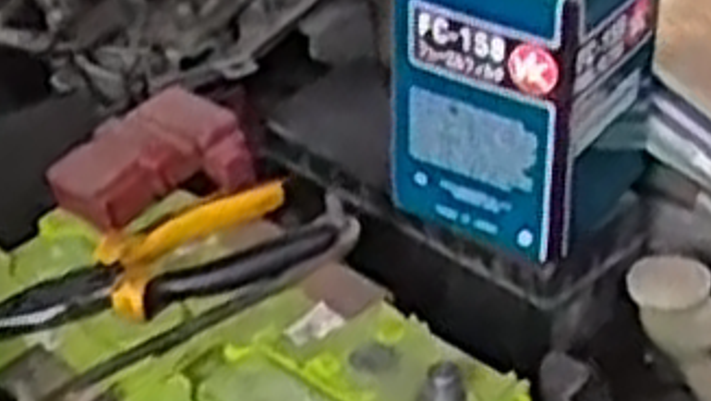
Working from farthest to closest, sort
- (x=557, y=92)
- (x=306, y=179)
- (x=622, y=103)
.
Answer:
(x=306, y=179)
(x=622, y=103)
(x=557, y=92)

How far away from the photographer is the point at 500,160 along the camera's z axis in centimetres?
77.4

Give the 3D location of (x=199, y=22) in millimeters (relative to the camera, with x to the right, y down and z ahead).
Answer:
(-91, -103, 922)

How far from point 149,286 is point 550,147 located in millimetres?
207

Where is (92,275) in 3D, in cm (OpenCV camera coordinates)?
(-13.0, 3.8, 78.0)

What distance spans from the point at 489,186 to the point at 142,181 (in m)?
0.184

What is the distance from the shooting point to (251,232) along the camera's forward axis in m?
0.833

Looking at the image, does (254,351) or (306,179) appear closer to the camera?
(254,351)

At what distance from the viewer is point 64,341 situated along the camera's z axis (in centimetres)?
77.5

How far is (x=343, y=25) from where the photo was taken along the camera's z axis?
986 millimetres

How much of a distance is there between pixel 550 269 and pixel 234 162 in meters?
0.183

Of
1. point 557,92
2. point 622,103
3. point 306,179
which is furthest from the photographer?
point 306,179

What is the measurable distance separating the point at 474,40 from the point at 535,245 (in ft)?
0.371

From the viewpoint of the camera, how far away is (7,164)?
82.9 centimetres

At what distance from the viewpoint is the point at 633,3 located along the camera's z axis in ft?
2.479

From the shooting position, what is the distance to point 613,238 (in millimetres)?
840

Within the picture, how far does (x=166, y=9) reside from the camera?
36.21 inches

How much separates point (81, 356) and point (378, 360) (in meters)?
0.151

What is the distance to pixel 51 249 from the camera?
32.45 inches

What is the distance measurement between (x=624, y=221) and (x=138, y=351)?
0.274m

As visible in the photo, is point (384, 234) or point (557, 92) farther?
point (384, 234)

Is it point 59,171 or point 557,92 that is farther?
point 59,171

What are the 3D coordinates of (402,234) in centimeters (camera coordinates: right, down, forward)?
(2.6, 1.9, 85.5)
